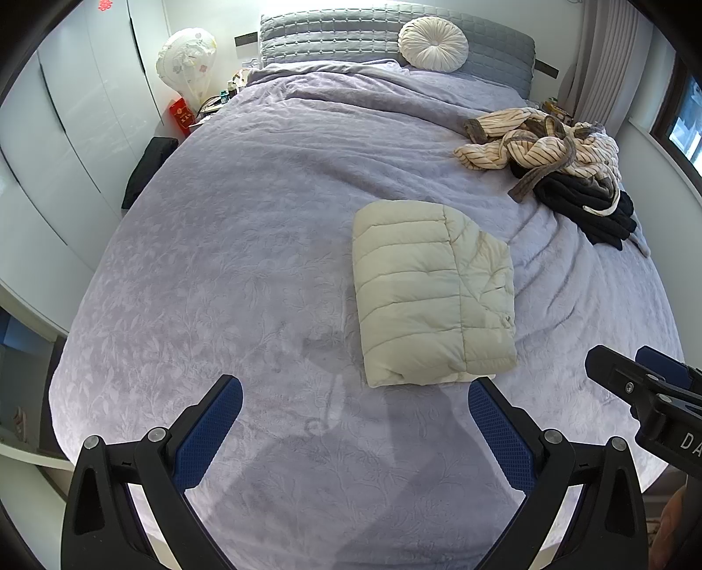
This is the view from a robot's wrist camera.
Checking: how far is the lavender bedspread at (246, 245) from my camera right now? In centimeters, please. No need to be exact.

52 centimeters.

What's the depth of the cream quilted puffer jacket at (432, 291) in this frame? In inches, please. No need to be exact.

15 inches.

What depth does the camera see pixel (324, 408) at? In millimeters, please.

367 millimeters.

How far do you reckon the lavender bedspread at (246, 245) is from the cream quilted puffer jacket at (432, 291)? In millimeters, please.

375 millimeters.

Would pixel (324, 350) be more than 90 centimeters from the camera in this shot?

No.

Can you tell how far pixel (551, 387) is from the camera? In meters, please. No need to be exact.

0.33 meters.

